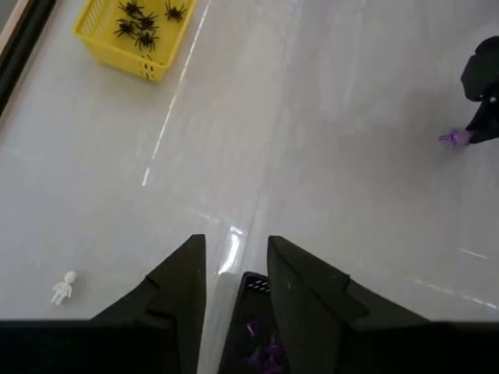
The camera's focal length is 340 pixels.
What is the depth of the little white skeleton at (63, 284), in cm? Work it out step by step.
Real size ≈ 3.5 cm
Endpoints: (58, 304), (67, 271)
Apparent size = √((67 − 58)² + (304 − 271)²) = 34 px
Distance from the camera = focal length × real size ÷ apparent size = 340 × 3.5 ÷ 34 = 35.0 cm
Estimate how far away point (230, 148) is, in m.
0.426
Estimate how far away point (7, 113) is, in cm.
39.1
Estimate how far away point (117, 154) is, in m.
0.400
